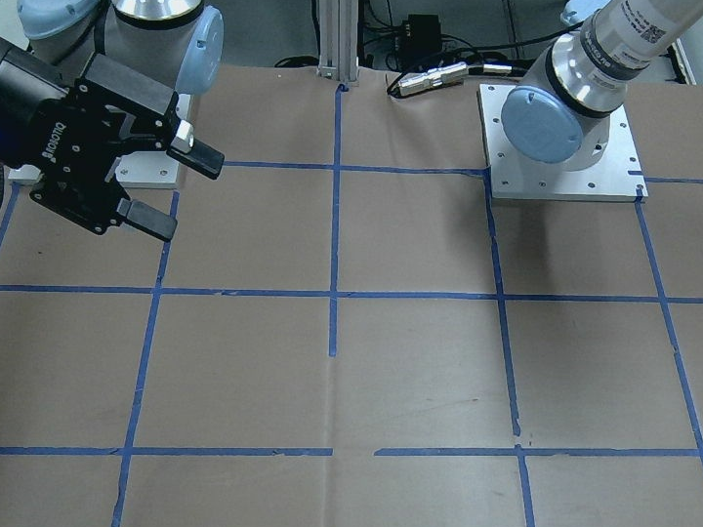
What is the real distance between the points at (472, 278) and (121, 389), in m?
0.506
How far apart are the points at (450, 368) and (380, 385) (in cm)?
9.8
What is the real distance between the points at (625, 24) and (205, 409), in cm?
67.3
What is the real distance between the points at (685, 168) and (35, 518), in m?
1.087
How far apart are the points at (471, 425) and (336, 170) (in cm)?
47.8
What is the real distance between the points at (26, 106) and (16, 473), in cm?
54.0
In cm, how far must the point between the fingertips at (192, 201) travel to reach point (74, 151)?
8.9
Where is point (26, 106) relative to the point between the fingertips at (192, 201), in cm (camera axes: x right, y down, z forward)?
-8.1, -4.1, -8.7
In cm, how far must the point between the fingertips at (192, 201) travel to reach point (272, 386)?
40.7
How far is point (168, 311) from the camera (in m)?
0.944
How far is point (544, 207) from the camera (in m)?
1.073
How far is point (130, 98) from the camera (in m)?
0.434
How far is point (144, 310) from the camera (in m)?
0.944
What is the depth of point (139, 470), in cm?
82.9
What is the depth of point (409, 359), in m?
0.921
